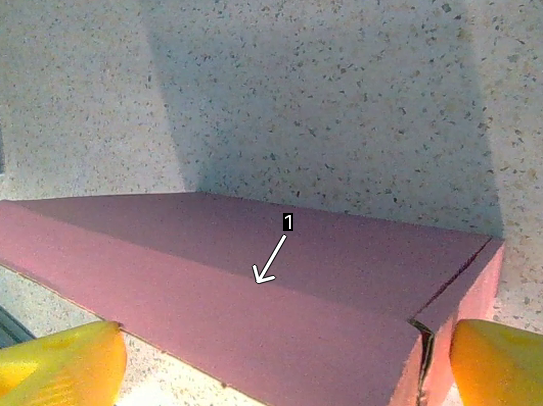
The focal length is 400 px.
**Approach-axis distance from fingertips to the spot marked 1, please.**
Approx. 20 millimeters.

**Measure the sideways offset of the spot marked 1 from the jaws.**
Left: 7 millimeters.

